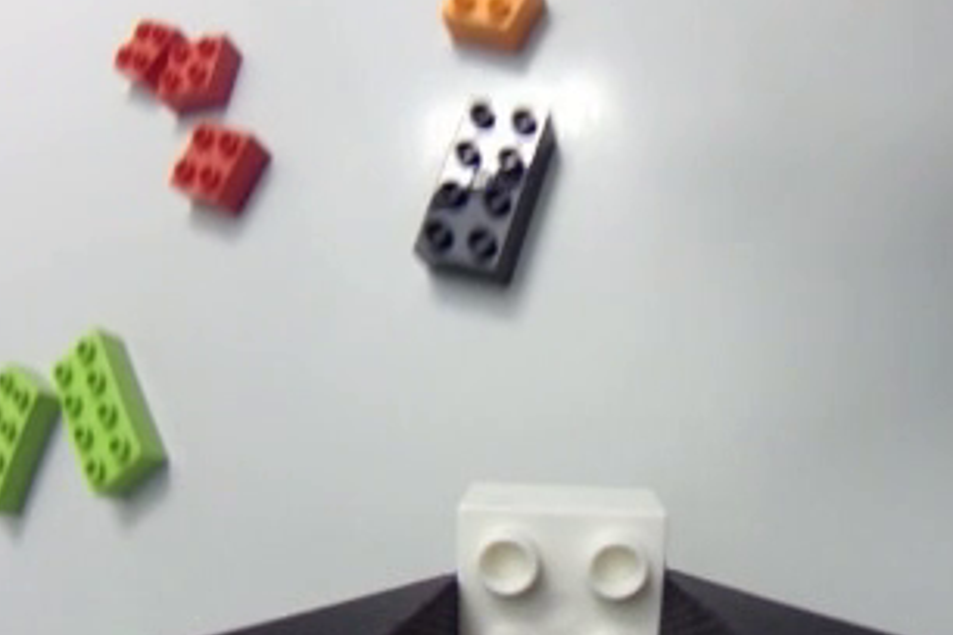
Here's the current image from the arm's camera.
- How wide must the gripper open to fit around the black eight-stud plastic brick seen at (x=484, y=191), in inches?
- Maybe 1.4 inches.
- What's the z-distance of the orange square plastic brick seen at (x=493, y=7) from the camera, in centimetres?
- Approximately 24.9 centimetres.
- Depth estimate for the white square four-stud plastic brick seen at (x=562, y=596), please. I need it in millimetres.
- The depth is 103 millimetres.
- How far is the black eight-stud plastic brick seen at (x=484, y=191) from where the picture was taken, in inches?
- It's 9.1 inches away.
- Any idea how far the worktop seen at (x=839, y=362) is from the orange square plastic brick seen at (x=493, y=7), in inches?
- That's roughly 7.4 inches.
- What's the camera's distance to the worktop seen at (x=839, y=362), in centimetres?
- Around 22.4 centimetres.
